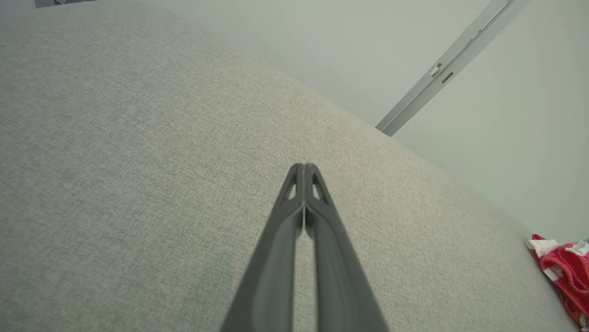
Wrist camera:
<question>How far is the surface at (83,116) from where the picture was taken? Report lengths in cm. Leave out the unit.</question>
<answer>16.7</answer>
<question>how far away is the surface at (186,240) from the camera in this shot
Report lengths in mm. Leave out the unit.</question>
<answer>148</answer>
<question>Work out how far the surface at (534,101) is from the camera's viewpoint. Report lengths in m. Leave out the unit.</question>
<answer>0.612</answer>
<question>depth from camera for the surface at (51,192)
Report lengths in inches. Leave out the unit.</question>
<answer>5.1</answer>
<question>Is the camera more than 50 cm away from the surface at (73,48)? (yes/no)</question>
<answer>No</answer>
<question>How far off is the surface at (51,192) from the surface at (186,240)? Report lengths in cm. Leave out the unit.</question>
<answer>8.6</answer>
